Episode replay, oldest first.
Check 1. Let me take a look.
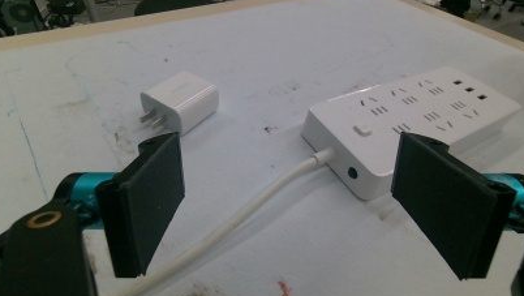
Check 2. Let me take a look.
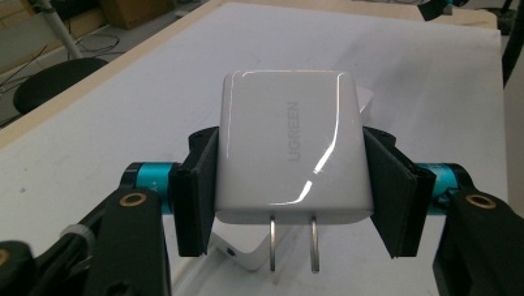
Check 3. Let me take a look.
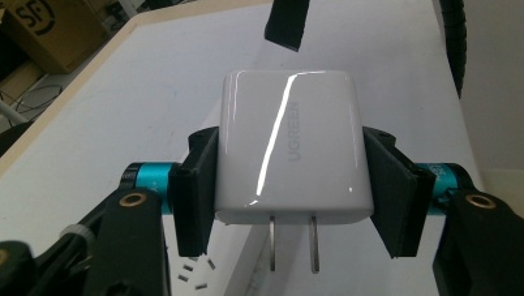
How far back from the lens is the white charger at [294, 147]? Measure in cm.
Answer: The camera is 9.0 centimetres from the white charger at [294, 147].
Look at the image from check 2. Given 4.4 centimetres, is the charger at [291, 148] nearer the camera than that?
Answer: no
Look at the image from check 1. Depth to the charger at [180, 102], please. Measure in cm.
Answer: Looks like 23.2 centimetres.
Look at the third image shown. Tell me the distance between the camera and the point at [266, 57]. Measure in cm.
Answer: That's 37.0 centimetres.
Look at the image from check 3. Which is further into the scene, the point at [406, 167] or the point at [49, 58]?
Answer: Farther: the point at [49, 58]
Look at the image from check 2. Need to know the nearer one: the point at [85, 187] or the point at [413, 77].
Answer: The point at [85, 187] is nearer the lens.
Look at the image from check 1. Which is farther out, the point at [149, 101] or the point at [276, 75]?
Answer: The point at [276, 75] is more distant.
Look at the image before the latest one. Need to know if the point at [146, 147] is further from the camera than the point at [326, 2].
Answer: no
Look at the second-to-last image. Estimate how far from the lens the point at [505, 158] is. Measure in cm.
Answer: 25.7 centimetres or so.
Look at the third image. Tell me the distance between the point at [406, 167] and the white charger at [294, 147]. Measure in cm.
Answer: They're about 3.3 centimetres apart.
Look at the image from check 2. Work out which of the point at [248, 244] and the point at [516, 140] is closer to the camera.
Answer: Closer: the point at [248, 244]
